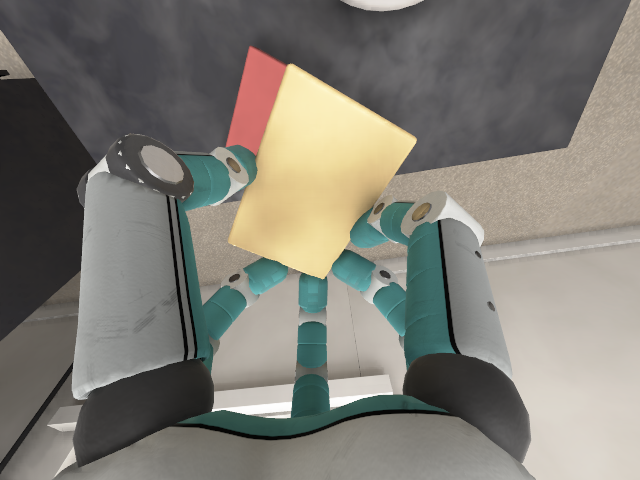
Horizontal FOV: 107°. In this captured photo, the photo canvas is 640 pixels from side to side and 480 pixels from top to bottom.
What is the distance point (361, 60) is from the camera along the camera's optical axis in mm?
258

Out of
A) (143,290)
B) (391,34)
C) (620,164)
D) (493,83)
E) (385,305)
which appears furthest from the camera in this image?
(620,164)

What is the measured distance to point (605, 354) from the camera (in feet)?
2.305

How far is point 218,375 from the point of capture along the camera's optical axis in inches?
33.07

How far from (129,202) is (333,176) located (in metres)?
0.079

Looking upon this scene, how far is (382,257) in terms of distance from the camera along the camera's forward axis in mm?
1147

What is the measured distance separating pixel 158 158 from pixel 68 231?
0.957 m

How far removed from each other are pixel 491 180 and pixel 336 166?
1071 mm

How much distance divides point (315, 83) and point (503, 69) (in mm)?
299

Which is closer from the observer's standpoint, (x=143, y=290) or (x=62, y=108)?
(x=143, y=290)

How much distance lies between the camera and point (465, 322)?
0.045 meters

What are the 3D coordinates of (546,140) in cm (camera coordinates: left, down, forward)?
(-29.5, -12.9, 31.2)

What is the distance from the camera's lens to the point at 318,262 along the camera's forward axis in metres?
0.137

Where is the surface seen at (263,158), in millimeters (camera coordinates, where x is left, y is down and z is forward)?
(25, -36, 106)

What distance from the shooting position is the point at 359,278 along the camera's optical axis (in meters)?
0.131

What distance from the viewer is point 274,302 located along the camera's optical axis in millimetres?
1066

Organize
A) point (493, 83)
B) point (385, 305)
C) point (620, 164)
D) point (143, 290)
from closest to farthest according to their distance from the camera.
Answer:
point (143, 290), point (385, 305), point (493, 83), point (620, 164)

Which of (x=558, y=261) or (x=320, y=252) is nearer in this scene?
(x=320, y=252)

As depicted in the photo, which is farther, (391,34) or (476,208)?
(476,208)

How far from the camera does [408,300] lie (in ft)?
0.188

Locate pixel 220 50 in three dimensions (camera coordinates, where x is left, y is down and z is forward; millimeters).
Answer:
(104, -198, 251)

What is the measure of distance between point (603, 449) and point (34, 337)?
2.084 metres

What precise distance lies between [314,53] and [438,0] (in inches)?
5.01
